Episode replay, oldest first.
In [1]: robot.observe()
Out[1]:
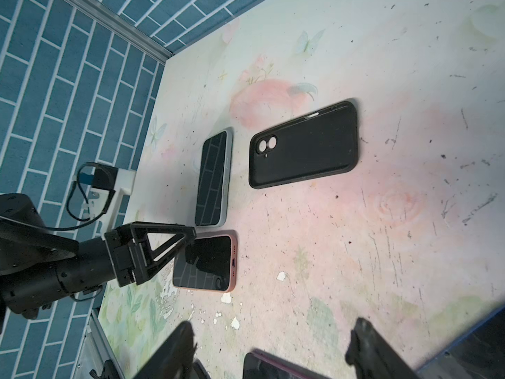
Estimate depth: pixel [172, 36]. approximately 0.676 metres
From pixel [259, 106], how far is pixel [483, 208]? approximately 0.290 metres
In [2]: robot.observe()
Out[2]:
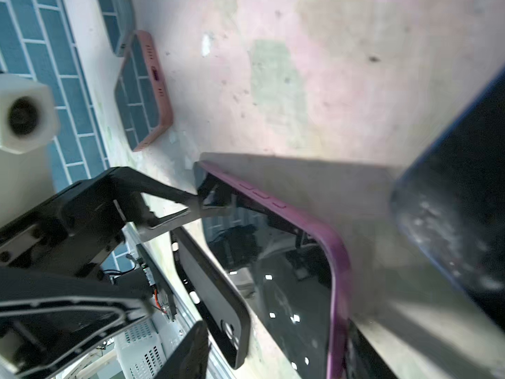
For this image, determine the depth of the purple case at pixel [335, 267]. approximately 0.081 metres
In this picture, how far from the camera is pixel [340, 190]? approximately 0.093 metres
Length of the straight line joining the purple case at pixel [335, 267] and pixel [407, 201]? approximately 0.032 metres
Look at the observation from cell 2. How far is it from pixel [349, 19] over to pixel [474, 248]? approximately 0.073 metres
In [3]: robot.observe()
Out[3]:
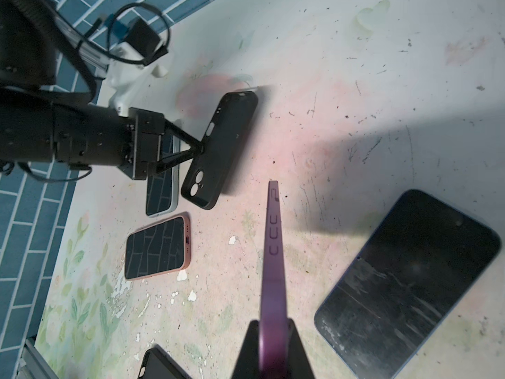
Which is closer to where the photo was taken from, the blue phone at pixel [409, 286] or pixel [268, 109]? the blue phone at pixel [409, 286]
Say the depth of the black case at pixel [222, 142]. approximately 0.316 metres
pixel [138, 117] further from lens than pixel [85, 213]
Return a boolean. false
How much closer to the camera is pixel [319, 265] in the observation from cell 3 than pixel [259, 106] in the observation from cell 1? 0.136 metres
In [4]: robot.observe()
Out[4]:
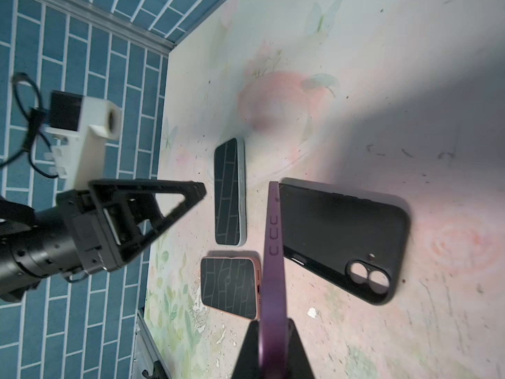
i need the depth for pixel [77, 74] approximately 0.602 metres
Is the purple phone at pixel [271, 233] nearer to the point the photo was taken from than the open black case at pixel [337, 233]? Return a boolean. true
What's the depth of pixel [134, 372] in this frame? approximately 0.726 metres
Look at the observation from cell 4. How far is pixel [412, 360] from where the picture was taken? approximately 0.160 metres
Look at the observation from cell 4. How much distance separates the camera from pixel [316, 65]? approximately 0.255 metres
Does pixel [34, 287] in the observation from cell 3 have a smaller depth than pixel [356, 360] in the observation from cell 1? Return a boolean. false
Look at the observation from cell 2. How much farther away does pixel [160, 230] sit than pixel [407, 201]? approximately 0.133 metres
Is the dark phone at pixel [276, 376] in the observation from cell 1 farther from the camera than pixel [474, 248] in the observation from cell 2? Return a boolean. true
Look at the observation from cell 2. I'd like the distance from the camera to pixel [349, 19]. approximately 0.075 metres
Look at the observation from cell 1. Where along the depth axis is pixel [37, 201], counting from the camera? approximately 0.600 metres
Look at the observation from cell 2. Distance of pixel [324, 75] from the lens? approximately 0.087 metres
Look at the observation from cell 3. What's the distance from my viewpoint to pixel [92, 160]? approximately 0.231 metres
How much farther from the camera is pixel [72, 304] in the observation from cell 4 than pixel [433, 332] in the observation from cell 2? 0.563 metres
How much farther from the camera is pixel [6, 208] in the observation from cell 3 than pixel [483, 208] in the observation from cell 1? 0.438 metres
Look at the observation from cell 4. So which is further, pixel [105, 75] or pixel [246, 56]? pixel [105, 75]
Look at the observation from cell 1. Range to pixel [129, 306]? approximately 0.533 metres
